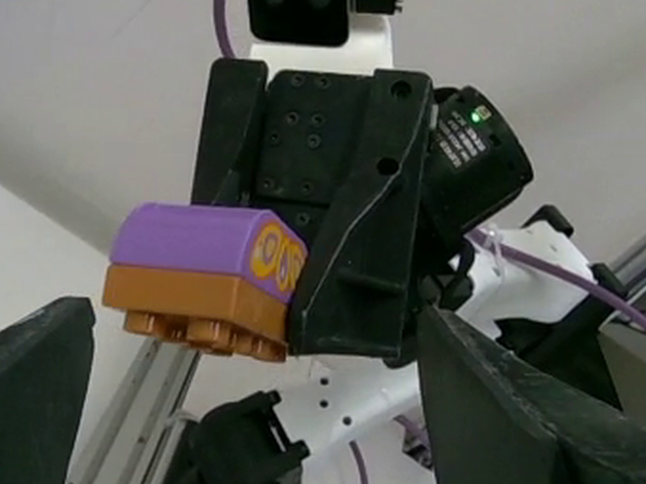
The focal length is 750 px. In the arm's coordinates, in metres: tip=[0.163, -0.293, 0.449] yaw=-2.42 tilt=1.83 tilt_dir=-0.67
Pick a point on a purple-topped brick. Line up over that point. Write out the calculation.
Purple-topped brick: at (248, 244)
Where the gripper would land: below the image
Offset right in the image ≈ -0.002 m
Offset up in the image ≈ 0.022 m
Image right, in the arm's axes = (cos(yaw), sin(yaw)) = (cos(-2.42), sin(-2.42)) = (-0.751, -0.661)
Image up, in the arm's axes = (-sin(yaw), cos(yaw)) = (0.661, -0.751)
Move = offset right × image right + offset up × image up = -0.002 × (-0.751, -0.661) + 0.022 × (0.661, -0.751) = (0.016, -0.015) m
Target = tip + move = (0.163, -0.293) + (0.016, -0.015) = (0.179, -0.308) m
Length of the move = √(0.016² + (-0.015)²) = 0.022 m
Lined up before moving (within 0.02 m)? 0.022 ≥ 0.02, so no
